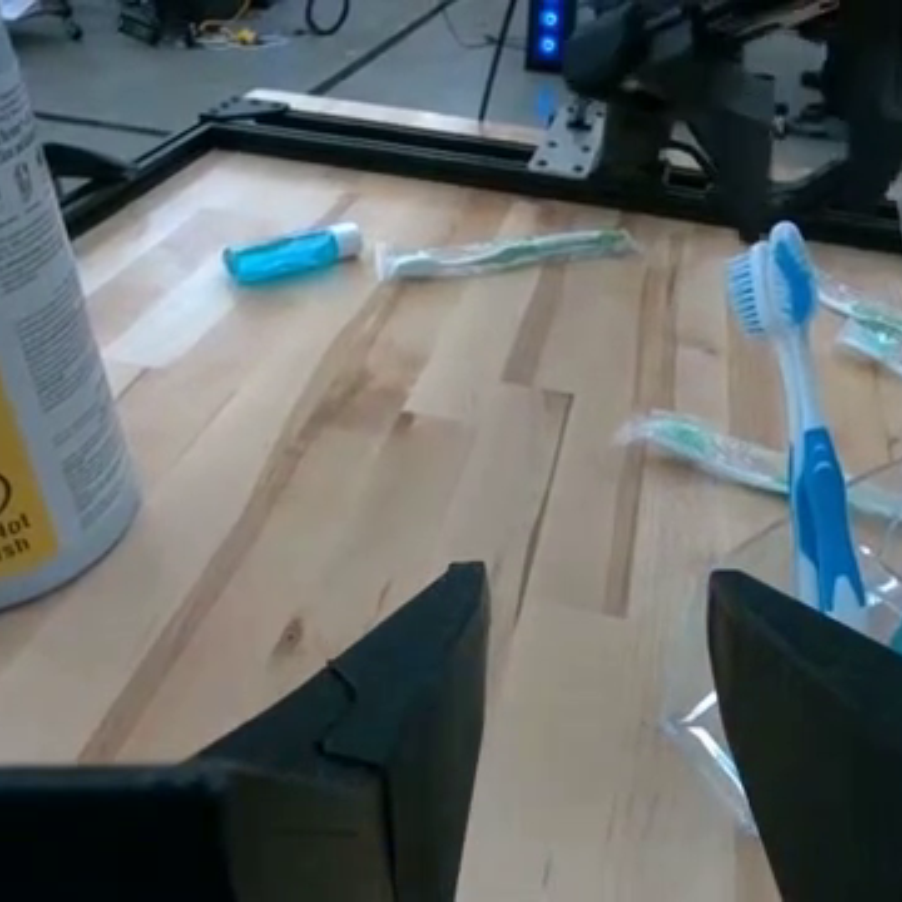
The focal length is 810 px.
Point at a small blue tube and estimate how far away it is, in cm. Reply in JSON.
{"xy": [304, 251], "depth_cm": 53.3}
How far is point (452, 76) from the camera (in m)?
3.81
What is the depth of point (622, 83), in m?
0.34
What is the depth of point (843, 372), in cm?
50.2
